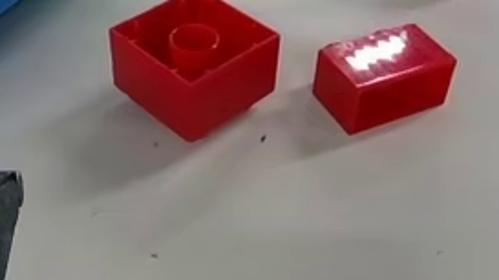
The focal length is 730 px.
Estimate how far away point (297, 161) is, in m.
0.19
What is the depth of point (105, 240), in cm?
17.0
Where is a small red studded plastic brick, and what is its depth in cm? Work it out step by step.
Pixel: (192, 57)
Edges: (133, 98), (257, 20)
Size in the image = sqrt((257 - 133)^2 + (98 - 20)^2) = 146 px
Physical size ≈ 3.9 cm
Distance = focal length * physical size / size in the image = 730 * 3.9 / 146 = 19.5 cm
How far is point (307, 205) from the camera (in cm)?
17.8
